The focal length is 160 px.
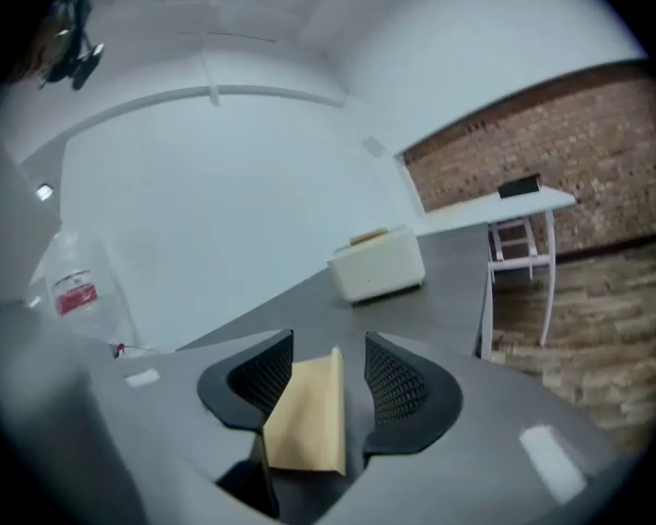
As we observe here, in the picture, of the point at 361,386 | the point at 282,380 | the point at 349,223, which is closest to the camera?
the point at 282,380

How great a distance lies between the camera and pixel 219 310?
0.64 metres

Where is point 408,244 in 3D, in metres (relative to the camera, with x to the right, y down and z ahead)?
(0.148, -0.033, 0.285)

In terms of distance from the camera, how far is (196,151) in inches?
23.43

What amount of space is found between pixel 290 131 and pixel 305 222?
0.63 m

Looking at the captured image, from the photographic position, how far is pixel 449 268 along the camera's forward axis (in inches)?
12.50

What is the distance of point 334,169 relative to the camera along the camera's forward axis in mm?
1036

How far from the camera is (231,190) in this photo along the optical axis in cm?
69.4

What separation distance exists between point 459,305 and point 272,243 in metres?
0.76

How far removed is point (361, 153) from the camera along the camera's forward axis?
1.21 meters

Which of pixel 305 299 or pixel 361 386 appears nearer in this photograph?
pixel 361 386

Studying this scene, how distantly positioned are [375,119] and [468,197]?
1044 mm

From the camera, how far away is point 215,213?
653 millimetres

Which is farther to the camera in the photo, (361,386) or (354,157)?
(354,157)

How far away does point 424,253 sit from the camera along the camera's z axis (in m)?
0.47

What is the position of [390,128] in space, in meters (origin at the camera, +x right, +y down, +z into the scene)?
(0.527, -1.139, 1.108)

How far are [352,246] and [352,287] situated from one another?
0.284 ft

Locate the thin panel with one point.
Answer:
(307, 414)
